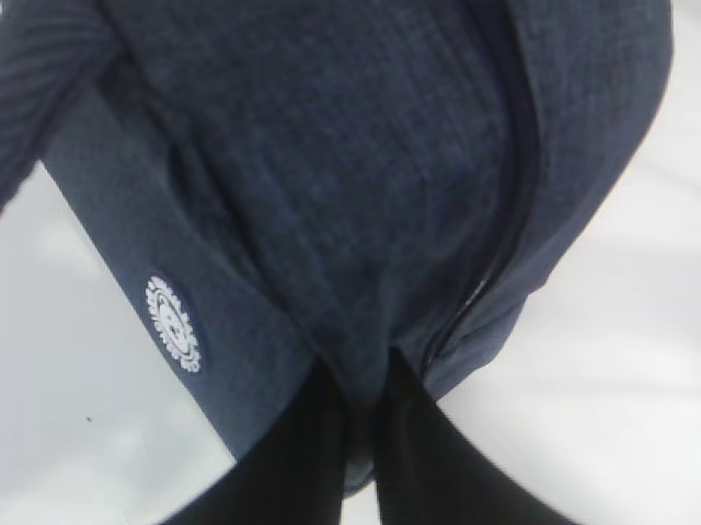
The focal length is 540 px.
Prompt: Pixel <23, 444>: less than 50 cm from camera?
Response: yes

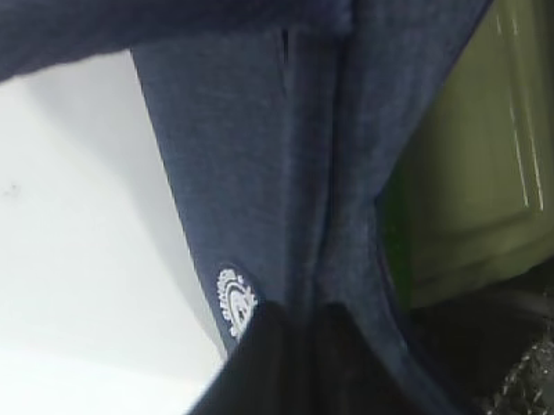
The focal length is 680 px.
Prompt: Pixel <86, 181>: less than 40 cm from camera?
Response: yes

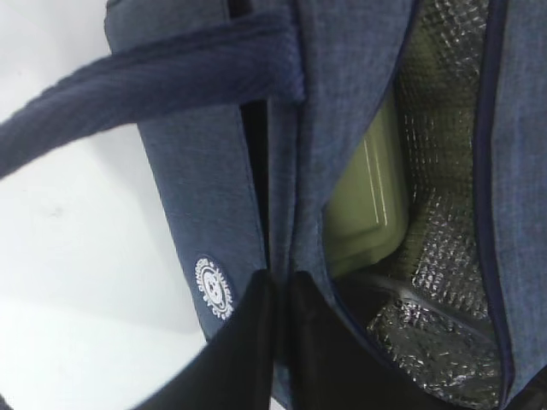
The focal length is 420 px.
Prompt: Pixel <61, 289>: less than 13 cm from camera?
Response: no

